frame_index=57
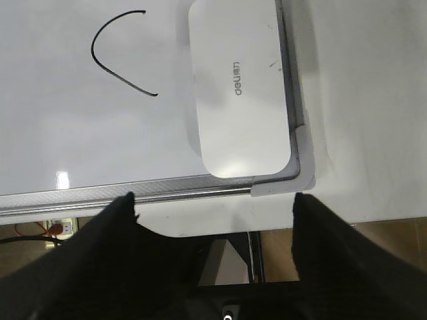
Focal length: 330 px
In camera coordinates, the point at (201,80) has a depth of 226mm.
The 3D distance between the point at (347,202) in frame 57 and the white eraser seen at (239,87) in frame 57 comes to 124mm.
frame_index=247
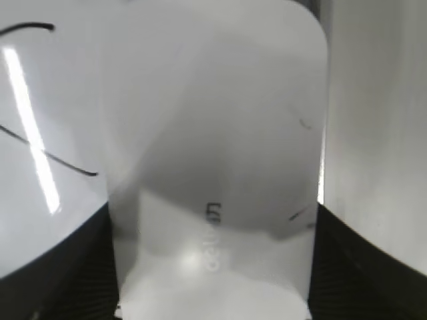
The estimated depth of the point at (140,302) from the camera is 102mm.
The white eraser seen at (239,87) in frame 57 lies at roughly 222mm from the camera.
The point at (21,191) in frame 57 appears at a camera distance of 281mm.
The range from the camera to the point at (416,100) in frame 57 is 246mm.
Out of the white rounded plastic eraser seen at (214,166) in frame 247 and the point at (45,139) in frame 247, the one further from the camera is the point at (45,139) in frame 247.
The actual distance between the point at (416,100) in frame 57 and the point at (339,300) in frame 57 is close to 214mm.
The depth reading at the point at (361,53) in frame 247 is 146mm.
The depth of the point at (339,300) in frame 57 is 84mm.
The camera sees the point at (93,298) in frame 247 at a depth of 84mm.
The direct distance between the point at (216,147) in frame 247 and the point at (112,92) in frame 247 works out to 31mm.
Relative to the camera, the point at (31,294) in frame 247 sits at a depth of 66mm.
